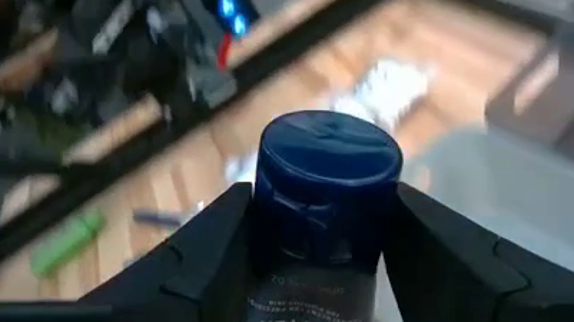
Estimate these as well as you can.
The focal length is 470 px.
* **closest between the point at 86,96 and the point at 249,161:** point at 86,96
* **the point at 397,42 observed depth (meters):** 0.579
* **depth to the point at 123,20 (meters):** 0.401
* **the point at 331,291 depth estimate (meters):** 0.092
* **depth reading for the point at 89,185 (meters):** 0.651
